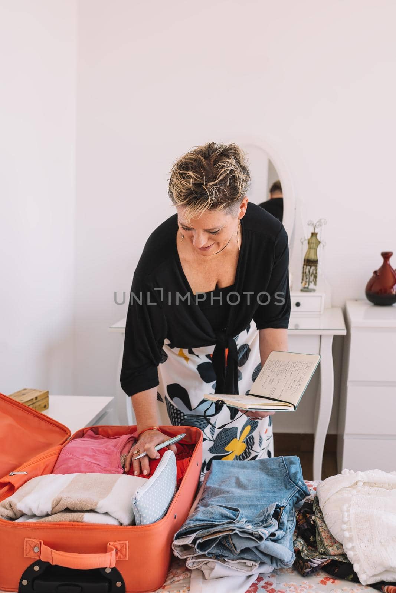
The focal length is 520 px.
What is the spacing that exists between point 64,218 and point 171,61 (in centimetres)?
101

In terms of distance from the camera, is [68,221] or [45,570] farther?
[68,221]

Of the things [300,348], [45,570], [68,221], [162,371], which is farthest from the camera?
[68,221]

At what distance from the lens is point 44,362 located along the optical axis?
2.64 meters

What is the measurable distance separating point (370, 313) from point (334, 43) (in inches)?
53.9

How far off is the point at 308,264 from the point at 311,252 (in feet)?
0.22

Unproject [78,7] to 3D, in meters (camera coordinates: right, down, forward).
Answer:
(-0.64, -1.54, 2.76)

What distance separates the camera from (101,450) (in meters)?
1.11

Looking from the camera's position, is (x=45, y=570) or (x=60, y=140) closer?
(x=45, y=570)

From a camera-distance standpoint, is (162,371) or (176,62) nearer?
(162,371)

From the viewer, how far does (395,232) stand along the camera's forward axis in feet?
8.81

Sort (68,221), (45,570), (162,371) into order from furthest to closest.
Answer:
(68,221) > (162,371) > (45,570)

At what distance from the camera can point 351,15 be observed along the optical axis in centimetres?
257

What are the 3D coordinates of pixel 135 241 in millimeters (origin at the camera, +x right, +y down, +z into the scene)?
(-348, -310, 2896)

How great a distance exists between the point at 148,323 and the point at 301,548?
0.70 m

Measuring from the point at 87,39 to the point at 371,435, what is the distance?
8.12 ft

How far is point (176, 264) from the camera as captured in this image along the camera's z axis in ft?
4.64

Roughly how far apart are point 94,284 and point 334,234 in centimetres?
135

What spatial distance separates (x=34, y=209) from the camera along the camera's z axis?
243 cm

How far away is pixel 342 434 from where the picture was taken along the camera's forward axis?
2.44 metres

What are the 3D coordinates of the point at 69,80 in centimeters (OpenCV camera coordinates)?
(-68, -115, 275)

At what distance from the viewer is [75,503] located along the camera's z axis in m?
0.85

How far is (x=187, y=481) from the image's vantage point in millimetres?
978
